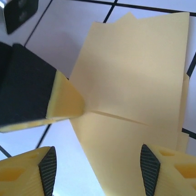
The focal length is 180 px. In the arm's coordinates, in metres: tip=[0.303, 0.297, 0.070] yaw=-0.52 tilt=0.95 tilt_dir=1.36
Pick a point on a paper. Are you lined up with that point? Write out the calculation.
Paper: pixel (140, 69)
Going straight down, the gripper lands at: (127, 159)
Offset right in the picture ≈ 0.019 m
Offset up in the picture ≈ 0.075 m
Picture right, in the arm's axes = (cos(yaw), sin(yaw)) = (cos(-0.52), sin(-0.52)) = (0.868, -0.497)
Picture up, in the arm's axes = (-sin(yaw), cos(yaw)) = (0.497, 0.868)
Move = offset right · picture right + offset up · picture up = 0.019 · (0.868, -0.497) + 0.075 · (0.497, 0.868) = (0.054, 0.056) m
New position = tip + move = (0.303, 0.297) + (0.054, 0.056) = (0.357, 0.353) m
Distance to move = √(0.054² + 0.056²) = 0.078 m
Lined up (within 0.02 m)? 0.078 ≥ 0.02, so no
